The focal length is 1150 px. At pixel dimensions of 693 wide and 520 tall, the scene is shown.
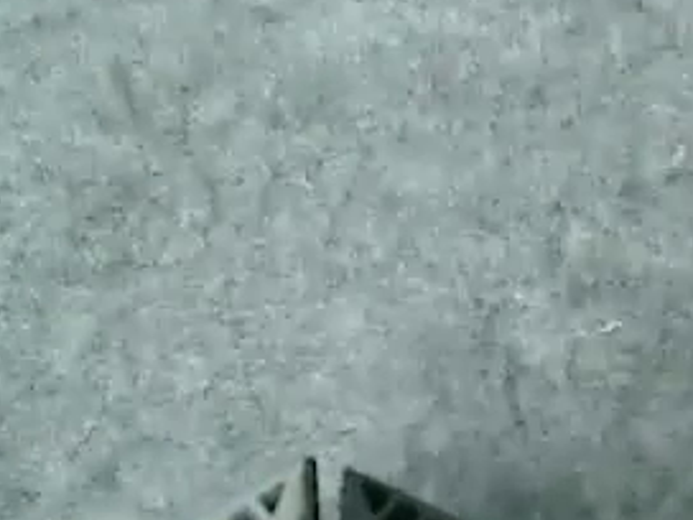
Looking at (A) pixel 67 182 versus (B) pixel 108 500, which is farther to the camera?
(A) pixel 67 182

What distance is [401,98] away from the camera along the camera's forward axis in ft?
0.662

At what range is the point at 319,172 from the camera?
0.643ft

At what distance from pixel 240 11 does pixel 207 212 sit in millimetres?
43

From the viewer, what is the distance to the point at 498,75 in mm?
203

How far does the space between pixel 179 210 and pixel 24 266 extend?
2.7cm

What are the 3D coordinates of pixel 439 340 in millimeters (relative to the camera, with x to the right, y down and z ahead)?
(15, 13, 179)

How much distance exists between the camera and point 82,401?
179 mm

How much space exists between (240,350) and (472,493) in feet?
0.140

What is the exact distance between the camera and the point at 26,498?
0.565 feet

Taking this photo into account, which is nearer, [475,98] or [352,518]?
[352,518]

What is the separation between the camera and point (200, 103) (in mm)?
205

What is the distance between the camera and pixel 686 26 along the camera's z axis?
0.204m

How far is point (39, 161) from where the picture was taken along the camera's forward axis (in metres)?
0.201

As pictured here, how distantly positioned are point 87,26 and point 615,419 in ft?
0.389

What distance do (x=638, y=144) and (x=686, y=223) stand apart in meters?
0.017

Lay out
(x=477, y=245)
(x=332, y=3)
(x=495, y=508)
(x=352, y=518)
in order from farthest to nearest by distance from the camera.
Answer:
(x=332, y=3), (x=477, y=245), (x=495, y=508), (x=352, y=518)

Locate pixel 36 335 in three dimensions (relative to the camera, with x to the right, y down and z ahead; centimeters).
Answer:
(-4.9, 1.2, 18.5)

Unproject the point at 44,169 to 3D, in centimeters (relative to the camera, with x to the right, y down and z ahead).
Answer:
(-5.1, -1.5, 20.0)

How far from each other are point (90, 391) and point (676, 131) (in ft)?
0.346

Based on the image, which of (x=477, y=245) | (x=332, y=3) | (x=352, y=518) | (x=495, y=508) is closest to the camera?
(x=352, y=518)

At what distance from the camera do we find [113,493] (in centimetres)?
17.1

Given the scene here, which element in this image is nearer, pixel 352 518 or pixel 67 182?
pixel 352 518
